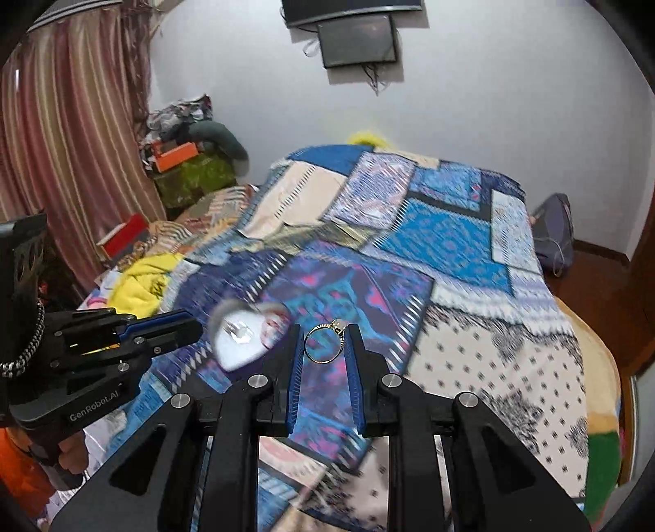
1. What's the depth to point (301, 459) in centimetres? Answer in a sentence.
Judging by eye, point (301, 459) is 17.3 centimeters from the camera.
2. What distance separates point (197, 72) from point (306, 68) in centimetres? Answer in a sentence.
Measured point to point, point (197, 72) and point (306, 68) are 87.0 centimeters apart.
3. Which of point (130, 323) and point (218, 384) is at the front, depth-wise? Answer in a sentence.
Comparing how far point (130, 323) and point (218, 384) are from the camera, the nearer is point (130, 323).
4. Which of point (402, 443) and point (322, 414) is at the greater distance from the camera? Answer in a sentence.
Between point (402, 443) and point (322, 414), the object deeper in the scene is point (322, 414).
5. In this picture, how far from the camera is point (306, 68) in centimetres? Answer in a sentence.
The photo places point (306, 68) at a depth of 106.9 centimeters.
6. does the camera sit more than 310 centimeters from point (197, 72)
Nope
